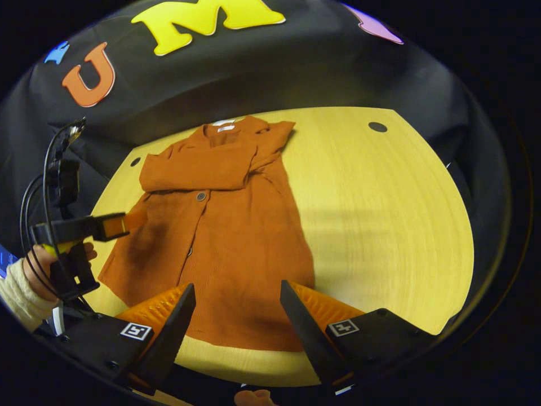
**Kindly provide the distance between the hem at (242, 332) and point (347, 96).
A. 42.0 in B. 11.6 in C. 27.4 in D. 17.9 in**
C

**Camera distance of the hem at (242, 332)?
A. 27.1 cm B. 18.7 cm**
B

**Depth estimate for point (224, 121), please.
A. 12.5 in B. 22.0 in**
B

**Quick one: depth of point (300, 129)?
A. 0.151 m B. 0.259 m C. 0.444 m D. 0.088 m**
C

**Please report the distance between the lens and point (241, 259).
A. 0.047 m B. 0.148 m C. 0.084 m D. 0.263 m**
D

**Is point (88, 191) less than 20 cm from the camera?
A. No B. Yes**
A

